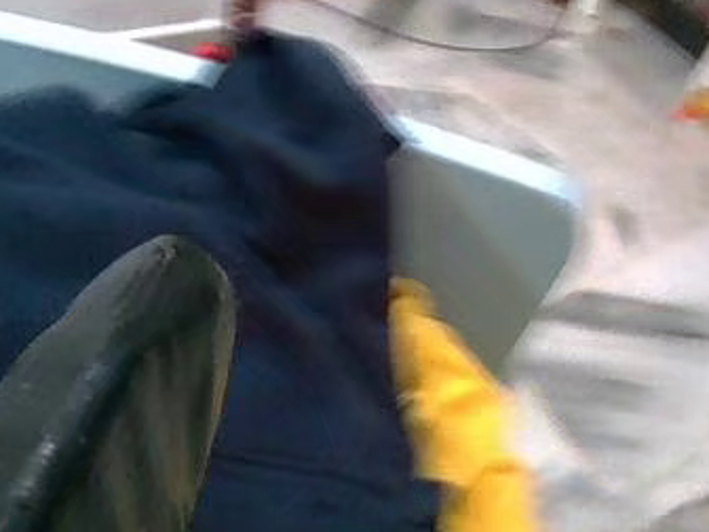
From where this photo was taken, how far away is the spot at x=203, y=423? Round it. about 10 cm
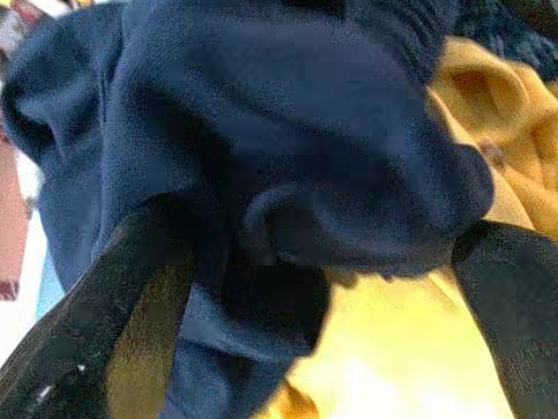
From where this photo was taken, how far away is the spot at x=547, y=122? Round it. about 16 cm
